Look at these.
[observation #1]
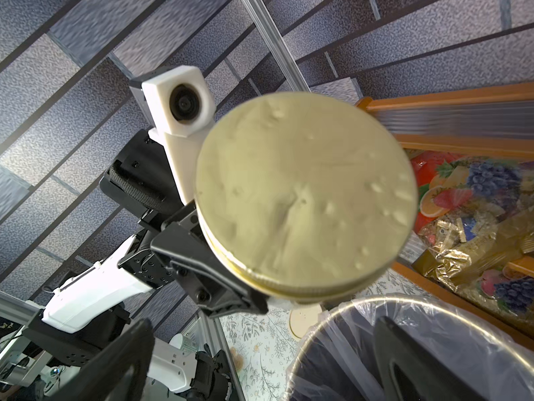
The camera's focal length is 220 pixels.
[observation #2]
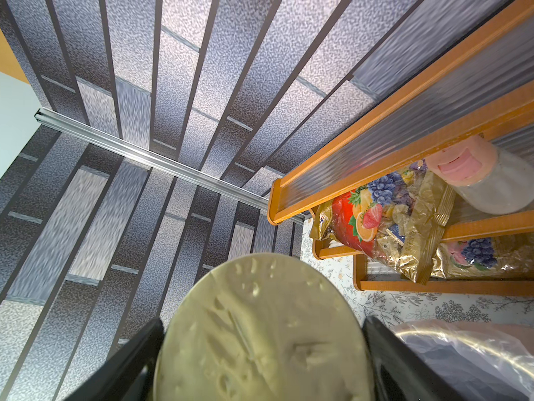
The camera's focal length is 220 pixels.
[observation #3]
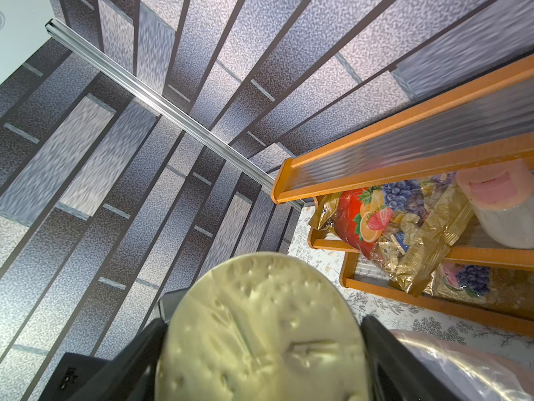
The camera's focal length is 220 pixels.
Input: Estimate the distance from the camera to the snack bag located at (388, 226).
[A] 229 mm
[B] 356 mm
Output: B
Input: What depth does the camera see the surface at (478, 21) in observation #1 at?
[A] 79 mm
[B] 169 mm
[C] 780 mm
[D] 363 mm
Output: D
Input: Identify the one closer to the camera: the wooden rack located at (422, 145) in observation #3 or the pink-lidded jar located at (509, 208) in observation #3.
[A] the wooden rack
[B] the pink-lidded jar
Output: B
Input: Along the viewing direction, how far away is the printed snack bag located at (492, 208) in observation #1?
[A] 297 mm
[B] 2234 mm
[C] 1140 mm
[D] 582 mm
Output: A
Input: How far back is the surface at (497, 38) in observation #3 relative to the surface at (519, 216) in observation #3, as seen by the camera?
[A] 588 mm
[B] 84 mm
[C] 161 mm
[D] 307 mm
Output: B
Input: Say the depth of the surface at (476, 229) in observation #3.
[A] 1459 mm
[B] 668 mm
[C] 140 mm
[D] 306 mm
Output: D
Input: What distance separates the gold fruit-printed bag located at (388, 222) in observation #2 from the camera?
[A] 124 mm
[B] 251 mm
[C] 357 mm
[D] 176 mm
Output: C
